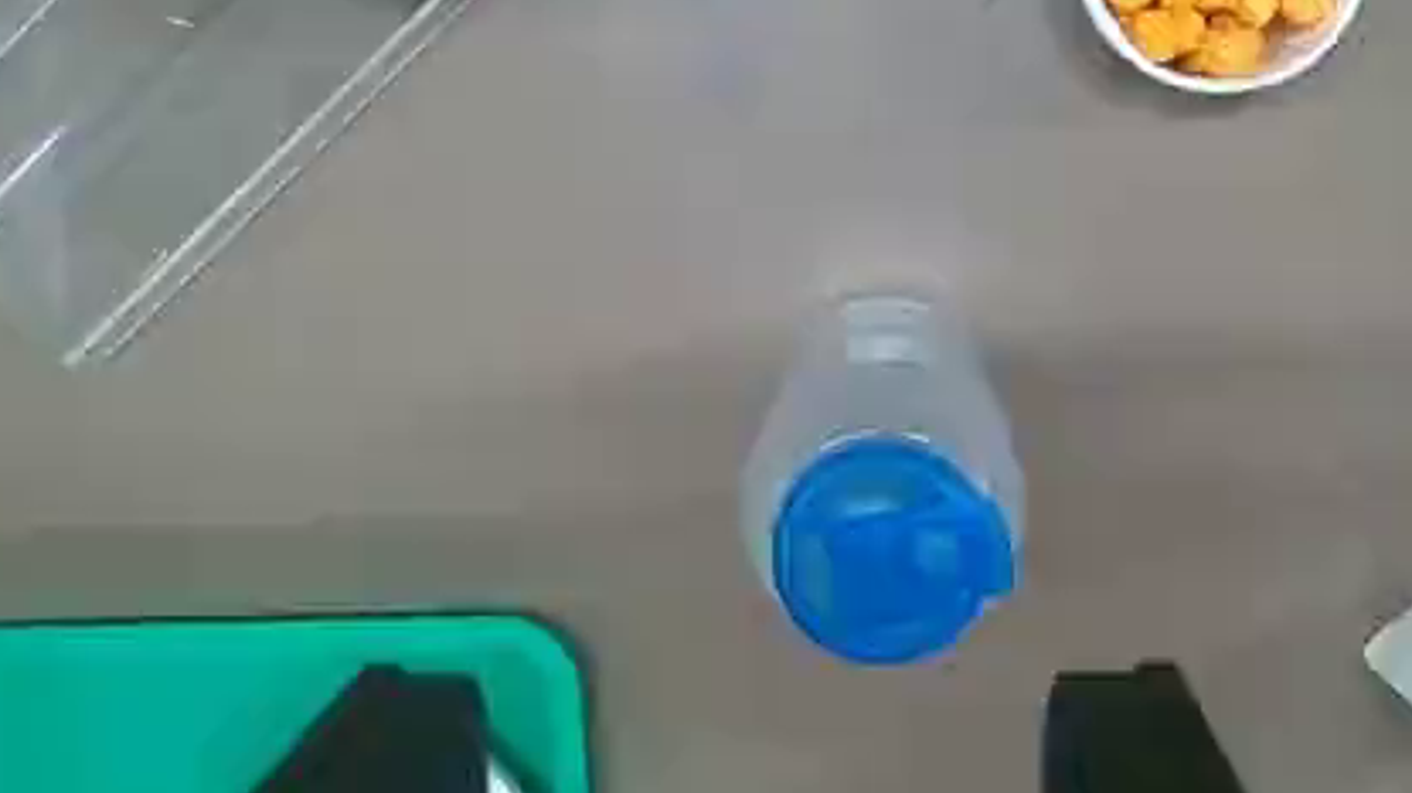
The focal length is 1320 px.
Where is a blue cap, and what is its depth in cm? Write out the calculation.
Pixel: (889, 549)
Endpoints: (803, 472), (962, 631)
Span in the image = sqrt((962 - 803)^2 + (631 - 472)^2) = 225 px
True span: about 6.2 cm
Distance from the camera = focal length * true span / span in the image = 1320 * 6.2 / 225 = 36.4 cm
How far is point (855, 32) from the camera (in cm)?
58.8
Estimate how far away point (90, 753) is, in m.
0.64
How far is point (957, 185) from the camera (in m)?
0.59
